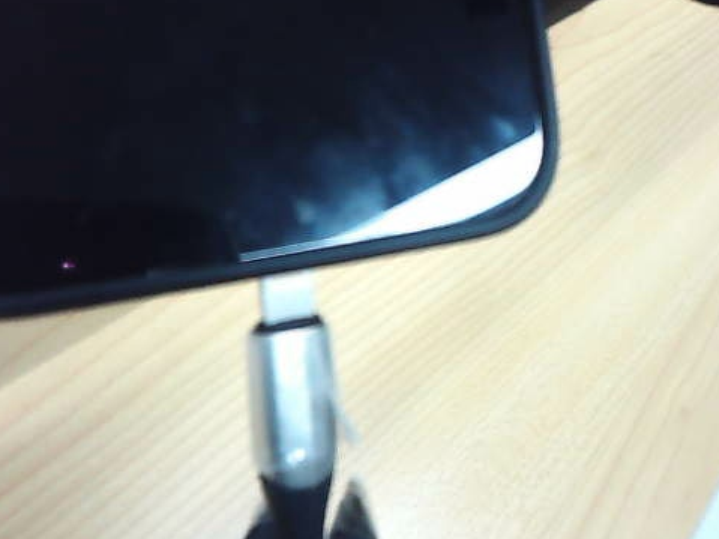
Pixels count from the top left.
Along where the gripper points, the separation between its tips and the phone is 8 millimeters.
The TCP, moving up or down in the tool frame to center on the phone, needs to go 58 millimeters up.
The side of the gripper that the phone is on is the left.
